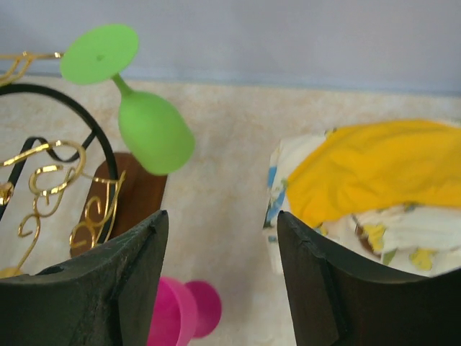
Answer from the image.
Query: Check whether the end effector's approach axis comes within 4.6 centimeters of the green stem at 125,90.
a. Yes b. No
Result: b
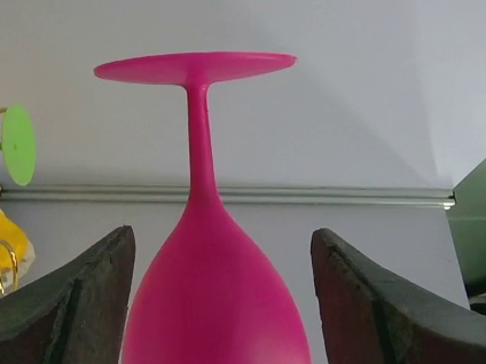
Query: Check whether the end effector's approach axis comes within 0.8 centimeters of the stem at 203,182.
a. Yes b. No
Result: b
